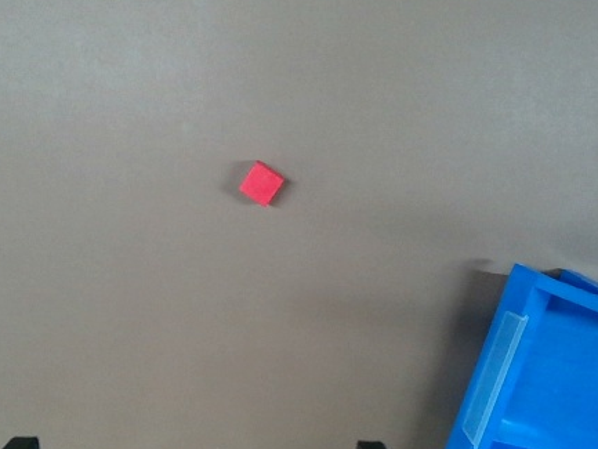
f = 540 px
**The blue bin @ column 561, row 435 is how far from the small bright red cube @ column 263, row 183, in inches? Roughly is fine.**
18 inches

